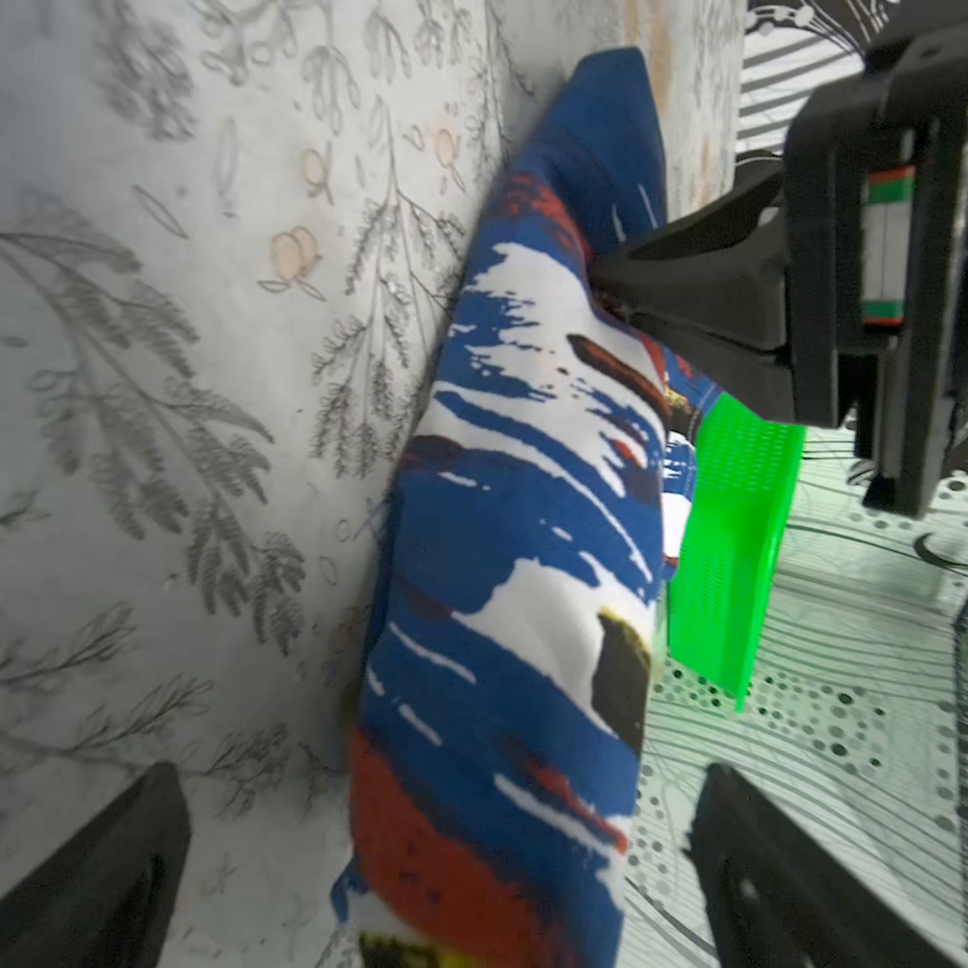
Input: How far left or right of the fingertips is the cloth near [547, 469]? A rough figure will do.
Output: 1 inch to the right
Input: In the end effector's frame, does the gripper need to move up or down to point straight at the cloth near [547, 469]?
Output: up
